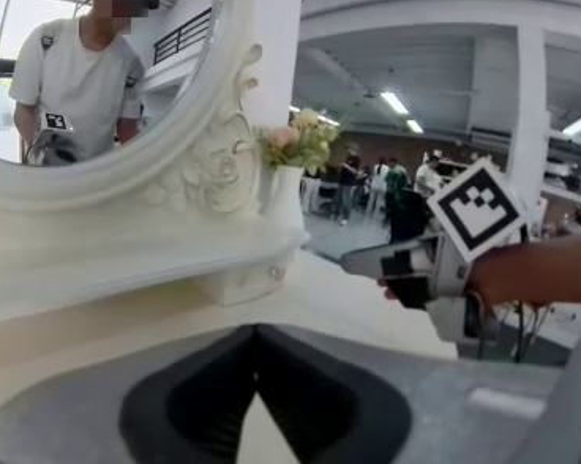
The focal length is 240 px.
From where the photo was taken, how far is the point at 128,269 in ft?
0.716

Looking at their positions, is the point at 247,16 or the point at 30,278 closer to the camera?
the point at 30,278

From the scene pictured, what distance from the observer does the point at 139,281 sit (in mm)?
210

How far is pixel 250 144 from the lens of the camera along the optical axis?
0.414 meters

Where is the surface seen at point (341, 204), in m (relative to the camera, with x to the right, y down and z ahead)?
(1.136, -0.597, 5.274)

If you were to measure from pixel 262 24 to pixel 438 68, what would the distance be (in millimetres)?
3507

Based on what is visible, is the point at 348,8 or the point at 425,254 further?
the point at 348,8

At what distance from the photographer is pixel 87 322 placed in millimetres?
225

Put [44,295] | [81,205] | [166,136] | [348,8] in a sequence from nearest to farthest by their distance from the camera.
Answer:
[44,295] → [81,205] → [166,136] → [348,8]

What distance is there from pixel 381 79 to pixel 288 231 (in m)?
4.123

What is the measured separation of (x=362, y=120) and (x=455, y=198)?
5403 mm

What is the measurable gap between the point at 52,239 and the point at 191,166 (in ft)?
0.710

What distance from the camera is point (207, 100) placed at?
0.301m

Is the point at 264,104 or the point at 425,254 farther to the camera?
the point at 264,104

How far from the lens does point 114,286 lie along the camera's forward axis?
0.190 meters

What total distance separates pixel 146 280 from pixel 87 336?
0.114 m

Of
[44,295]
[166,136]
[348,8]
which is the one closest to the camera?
[44,295]

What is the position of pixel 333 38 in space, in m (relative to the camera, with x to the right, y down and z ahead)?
(0.551, -2.059, 2.132)

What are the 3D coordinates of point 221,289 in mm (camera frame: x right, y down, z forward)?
(-97, 85, 334)

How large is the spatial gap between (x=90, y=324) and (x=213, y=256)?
0.183 m

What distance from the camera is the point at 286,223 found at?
51.6 cm

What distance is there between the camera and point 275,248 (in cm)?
36.1

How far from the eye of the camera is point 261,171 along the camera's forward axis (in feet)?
1.593
